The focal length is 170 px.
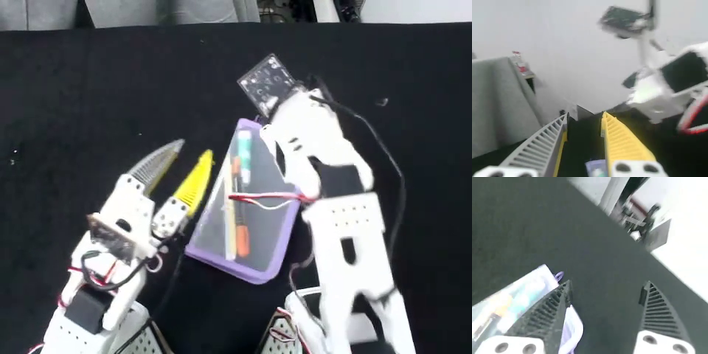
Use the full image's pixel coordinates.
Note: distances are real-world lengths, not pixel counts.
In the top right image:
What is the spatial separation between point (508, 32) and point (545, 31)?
16.74 inches

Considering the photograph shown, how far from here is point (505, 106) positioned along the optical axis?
0.557 meters

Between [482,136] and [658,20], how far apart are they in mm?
804

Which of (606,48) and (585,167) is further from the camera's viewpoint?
(606,48)

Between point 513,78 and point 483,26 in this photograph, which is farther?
point 483,26

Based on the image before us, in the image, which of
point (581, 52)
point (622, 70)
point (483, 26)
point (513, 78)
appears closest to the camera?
point (513, 78)

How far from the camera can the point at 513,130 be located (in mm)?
577

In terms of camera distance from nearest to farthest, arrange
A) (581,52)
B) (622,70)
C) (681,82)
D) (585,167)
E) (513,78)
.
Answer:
(681,82) < (585,167) < (513,78) < (622,70) < (581,52)

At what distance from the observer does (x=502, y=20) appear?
178.3 centimetres

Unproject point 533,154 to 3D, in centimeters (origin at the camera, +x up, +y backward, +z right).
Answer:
(-3.4, -8.4, -2.6)

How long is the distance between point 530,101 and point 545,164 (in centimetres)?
60.6

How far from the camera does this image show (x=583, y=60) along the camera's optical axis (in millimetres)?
1340

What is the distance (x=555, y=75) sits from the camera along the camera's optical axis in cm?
183.8

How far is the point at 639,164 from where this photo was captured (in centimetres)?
7.5

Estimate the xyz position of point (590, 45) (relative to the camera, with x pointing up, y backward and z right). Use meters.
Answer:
(0.293, -1.209, 0.037)

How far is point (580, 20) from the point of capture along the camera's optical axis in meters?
1.235

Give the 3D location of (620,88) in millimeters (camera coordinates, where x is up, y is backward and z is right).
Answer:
(-14, -1063, 217)

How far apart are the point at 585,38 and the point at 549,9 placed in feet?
1.914

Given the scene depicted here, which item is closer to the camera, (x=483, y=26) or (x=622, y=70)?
(x=622, y=70)

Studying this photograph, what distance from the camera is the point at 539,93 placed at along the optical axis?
204.3cm

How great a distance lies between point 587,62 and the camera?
1.296 m

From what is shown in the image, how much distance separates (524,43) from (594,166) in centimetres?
178.2

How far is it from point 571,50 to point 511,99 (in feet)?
3.134
